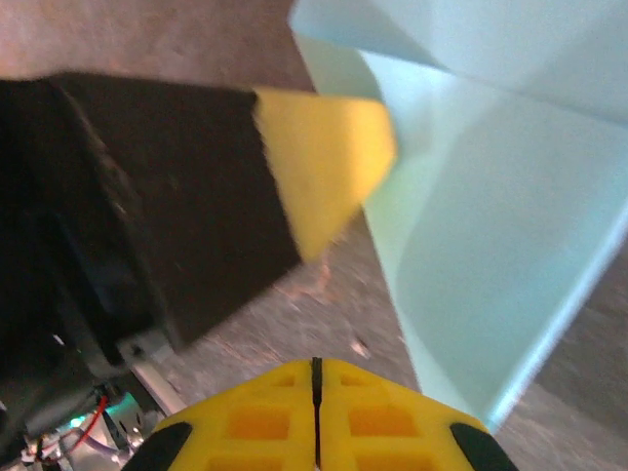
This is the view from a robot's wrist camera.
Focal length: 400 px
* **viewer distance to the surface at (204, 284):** 8 centimetres.
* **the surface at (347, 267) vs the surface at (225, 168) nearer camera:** The surface at (225, 168).
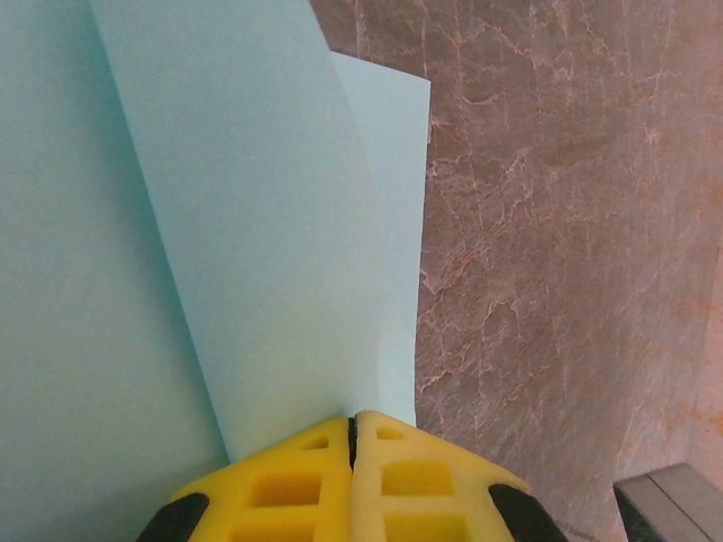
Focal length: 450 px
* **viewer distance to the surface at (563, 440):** 20 centimetres.
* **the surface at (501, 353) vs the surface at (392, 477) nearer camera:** The surface at (392, 477).
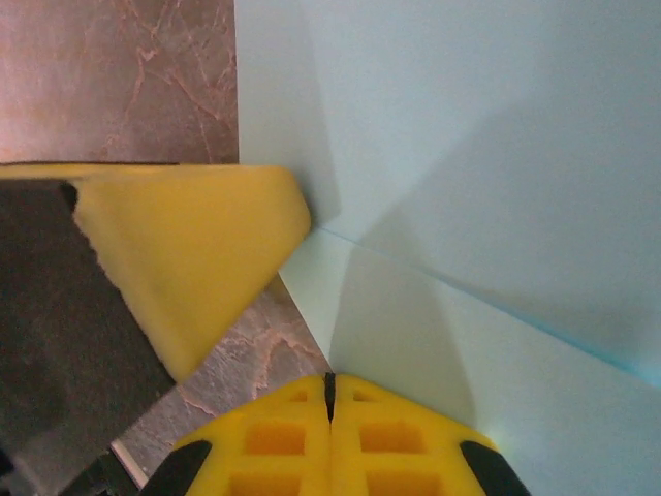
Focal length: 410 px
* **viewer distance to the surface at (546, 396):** 6 centimetres.
